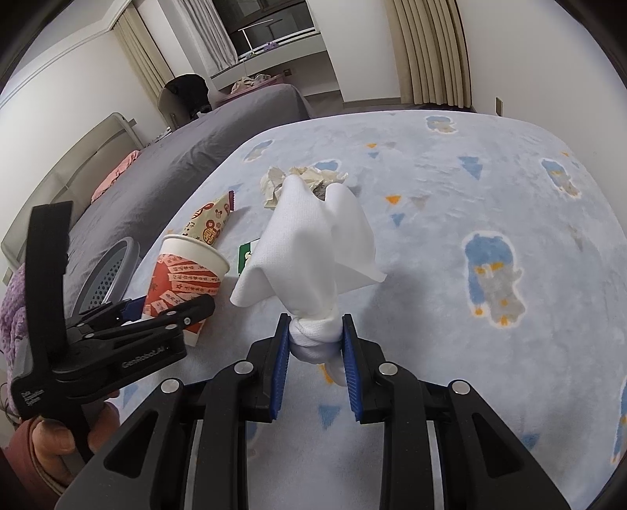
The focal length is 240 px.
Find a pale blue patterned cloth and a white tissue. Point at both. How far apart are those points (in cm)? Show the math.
Pale blue patterned cloth: pixel (501, 246), depth: about 15.8 cm
White tissue: pixel (314, 252), depth: about 9.5 cm
Gap in the image plane: about 15.8 cm
Depth gap = 15.8 - 9.5 = 6.3 cm
Distance = sqrt(gap in the image plane^2 + depth gap^2) = sqrt(15.8^2 + 6.3^2) = 17.0 cm
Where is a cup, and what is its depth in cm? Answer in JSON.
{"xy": [190, 268], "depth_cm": 17.2}
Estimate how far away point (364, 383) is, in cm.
7.2
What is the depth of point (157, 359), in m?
0.104
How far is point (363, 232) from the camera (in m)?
0.112
